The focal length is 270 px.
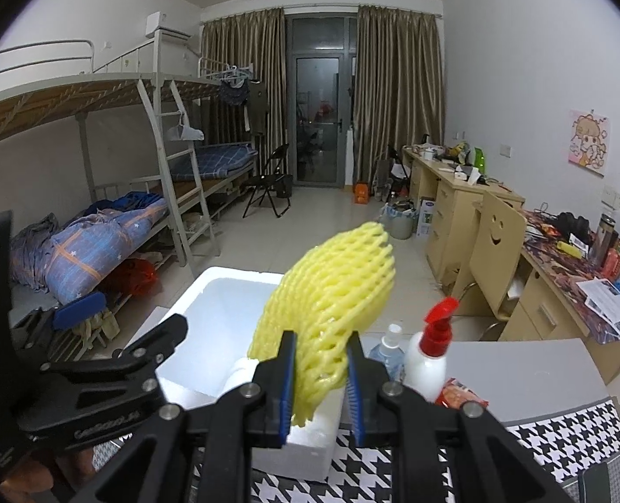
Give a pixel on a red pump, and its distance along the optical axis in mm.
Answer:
(429, 356), 205 mm

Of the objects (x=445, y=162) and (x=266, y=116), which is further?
(x=266, y=116)

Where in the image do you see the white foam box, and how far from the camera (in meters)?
[175,370], 0.217 meters

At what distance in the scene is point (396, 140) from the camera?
3200 millimetres

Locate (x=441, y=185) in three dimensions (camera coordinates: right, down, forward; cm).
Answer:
(93.2, -48.6, 171.2)

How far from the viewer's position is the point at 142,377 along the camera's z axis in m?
0.098

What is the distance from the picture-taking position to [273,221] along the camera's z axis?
2749 mm

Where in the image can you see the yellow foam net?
(332, 304)

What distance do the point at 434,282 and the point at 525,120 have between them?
1.421 m

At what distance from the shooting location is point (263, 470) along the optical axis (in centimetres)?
21.9

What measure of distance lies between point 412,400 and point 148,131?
10.985 feet

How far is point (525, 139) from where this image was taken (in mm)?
1284

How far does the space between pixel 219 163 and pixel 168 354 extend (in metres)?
3.158

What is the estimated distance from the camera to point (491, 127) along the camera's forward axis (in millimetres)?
1768

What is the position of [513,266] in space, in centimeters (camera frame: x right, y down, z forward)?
(73.6, 4.0, 76.7)

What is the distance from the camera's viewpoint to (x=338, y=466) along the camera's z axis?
232mm

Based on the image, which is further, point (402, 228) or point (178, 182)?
point (178, 182)

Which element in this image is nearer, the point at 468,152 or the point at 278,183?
the point at 468,152

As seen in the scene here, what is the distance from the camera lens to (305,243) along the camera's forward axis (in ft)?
7.628

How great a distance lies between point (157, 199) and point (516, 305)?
2.097m
